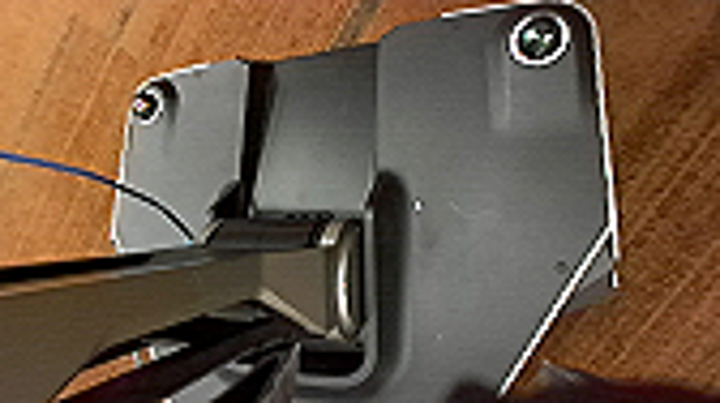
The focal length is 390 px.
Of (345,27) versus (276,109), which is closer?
(276,109)

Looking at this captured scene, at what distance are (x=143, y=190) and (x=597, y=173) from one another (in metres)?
0.58

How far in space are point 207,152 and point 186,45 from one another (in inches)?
20.19

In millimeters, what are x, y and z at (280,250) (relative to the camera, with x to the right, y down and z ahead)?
(-63, 40, 313)

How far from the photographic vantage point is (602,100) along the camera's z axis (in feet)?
1.22

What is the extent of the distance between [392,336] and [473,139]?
0.22m

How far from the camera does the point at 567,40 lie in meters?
0.38

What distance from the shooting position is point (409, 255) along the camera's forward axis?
0.41 m

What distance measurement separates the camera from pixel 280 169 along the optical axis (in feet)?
1.75

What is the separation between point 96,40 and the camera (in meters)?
1.01

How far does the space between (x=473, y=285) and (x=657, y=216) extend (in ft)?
1.26

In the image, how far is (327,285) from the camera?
34.3 centimetres

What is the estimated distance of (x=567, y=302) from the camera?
1.195 ft

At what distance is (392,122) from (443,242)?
14.5 centimetres

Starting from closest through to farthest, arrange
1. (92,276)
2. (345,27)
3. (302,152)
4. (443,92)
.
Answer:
(92,276) → (443,92) → (302,152) → (345,27)

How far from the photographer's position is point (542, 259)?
1.220 ft

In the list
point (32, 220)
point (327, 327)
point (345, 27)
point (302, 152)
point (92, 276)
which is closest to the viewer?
point (92, 276)

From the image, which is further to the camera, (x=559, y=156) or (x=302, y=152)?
(x=302, y=152)

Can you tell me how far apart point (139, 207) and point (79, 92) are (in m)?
0.70

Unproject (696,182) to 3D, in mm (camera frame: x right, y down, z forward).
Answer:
(487, -28, 557)

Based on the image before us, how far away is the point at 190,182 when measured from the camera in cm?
53.9

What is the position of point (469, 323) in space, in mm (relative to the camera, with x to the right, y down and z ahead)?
(109, 121, 384)

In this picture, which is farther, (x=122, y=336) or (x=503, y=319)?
(x=503, y=319)
